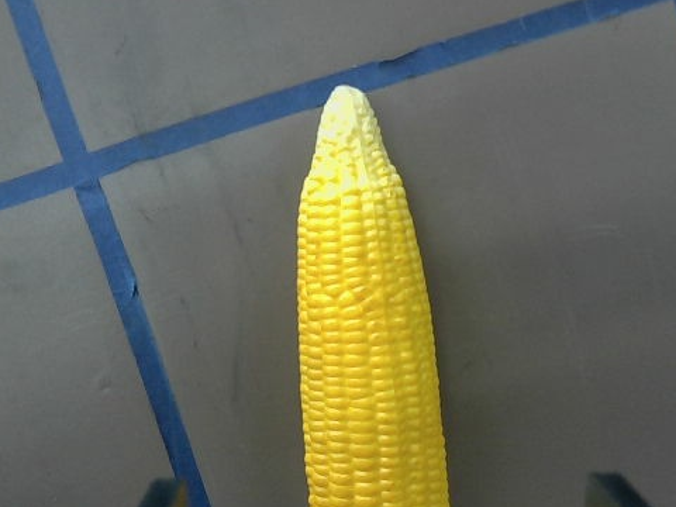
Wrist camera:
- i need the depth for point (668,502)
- Around 0.26 metres.
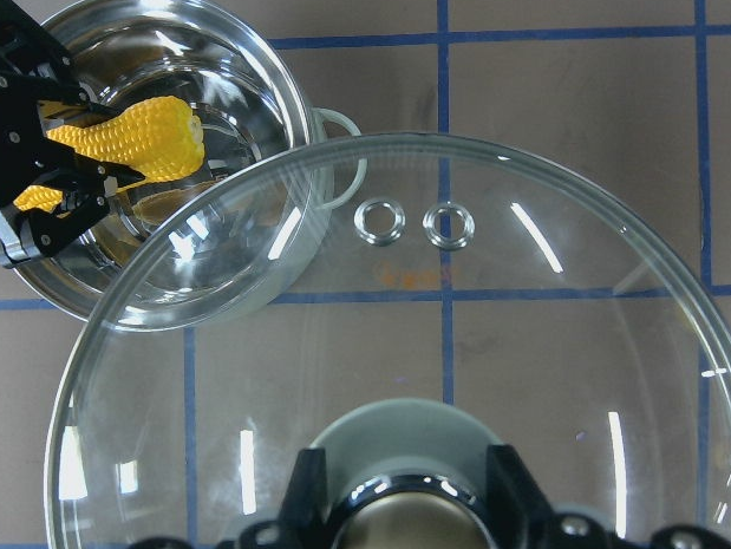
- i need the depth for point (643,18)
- Around 0.49 metres.
